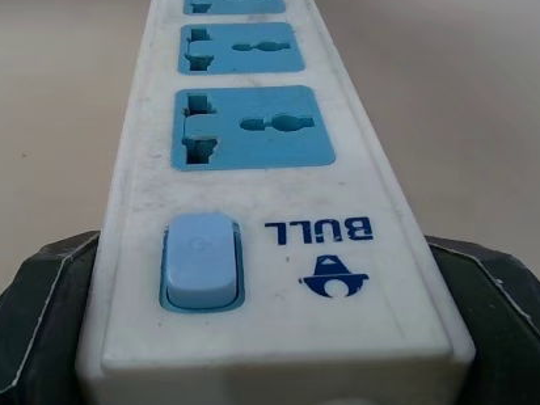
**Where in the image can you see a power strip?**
250,148

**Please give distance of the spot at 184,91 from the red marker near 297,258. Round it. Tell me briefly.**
There isn't a red marker in this view.

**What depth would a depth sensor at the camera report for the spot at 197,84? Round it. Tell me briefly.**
12 cm from the camera.

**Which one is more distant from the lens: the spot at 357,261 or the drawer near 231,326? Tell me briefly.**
The camera can't see the drawer from here.

